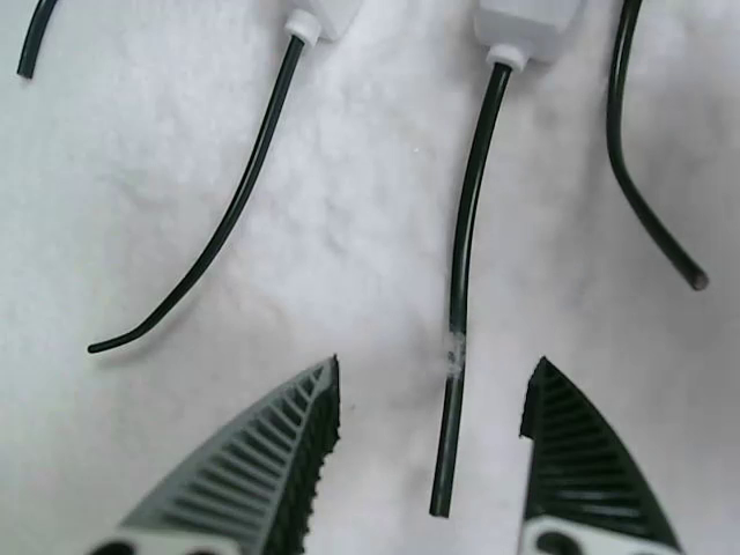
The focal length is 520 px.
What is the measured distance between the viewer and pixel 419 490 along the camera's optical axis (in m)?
0.149

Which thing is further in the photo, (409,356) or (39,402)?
(39,402)

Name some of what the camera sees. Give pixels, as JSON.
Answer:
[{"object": "black cable", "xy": [457, 347]}]

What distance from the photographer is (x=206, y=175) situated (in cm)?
16.8

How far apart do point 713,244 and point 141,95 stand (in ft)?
0.578

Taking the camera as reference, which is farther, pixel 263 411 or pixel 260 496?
pixel 263 411

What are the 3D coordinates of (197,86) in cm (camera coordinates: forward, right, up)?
(17.1, -5.2, 6.0)

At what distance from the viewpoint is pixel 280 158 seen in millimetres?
163

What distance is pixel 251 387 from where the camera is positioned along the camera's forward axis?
16.1 cm

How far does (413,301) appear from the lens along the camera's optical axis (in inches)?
5.96

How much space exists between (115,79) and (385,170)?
0.100m

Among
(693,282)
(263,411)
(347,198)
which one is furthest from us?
(347,198)

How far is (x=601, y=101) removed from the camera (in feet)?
0.470

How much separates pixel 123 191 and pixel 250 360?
71mm

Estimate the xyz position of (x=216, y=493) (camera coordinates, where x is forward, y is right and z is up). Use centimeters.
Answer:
(8.7, -2.3, -3.6)

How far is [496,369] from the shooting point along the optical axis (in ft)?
0.478

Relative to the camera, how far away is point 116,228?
175 mm

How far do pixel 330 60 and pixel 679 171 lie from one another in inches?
4.05
